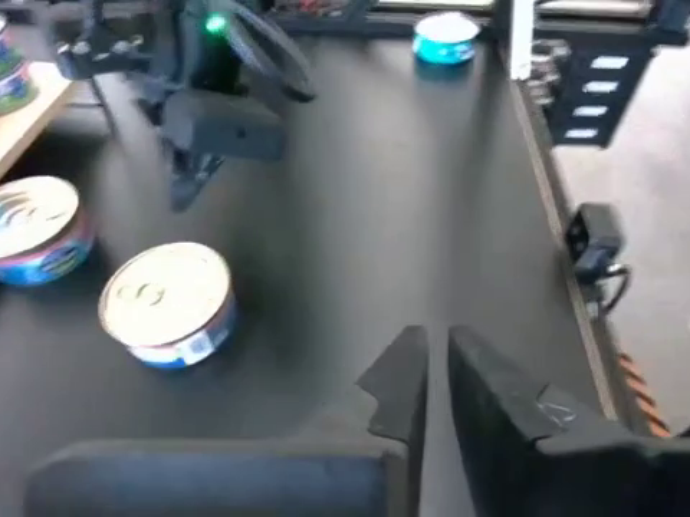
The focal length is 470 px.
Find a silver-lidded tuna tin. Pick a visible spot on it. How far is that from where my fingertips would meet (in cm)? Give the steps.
Where the fingertips would meet: pixel (438, 344), depth ≈ 11.0 cm
Silver-lidded tuna tin: pixel (168, 308), depth ≈ 31.7 cm
Ahead = object depth − fingertip depth = 31.7 − 11.0 = 20.7 cm
Right of the fingertips ≈ -16.5 cm
Down from the fingertips ≈ 1.1 cm
Total distance = √(ahead² + right² + down²) = √(20.7² + (-16.5)² + 1.1²) = 26.5 cm
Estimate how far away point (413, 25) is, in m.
0.655
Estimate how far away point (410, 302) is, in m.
0.384
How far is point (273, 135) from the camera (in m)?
0.264
